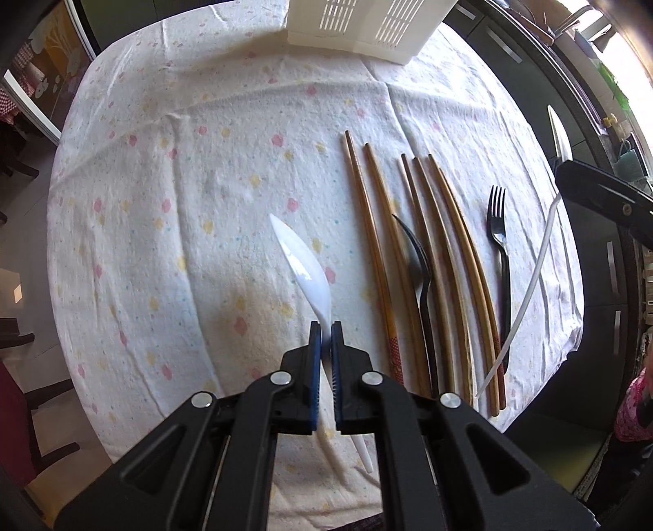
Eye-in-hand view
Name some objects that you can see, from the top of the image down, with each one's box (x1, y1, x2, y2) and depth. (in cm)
1. black fork: [487, 186, 511, 372]; 18.3 cm
2. black spoon: [392, 214, 440, 398]; 16.1 cm

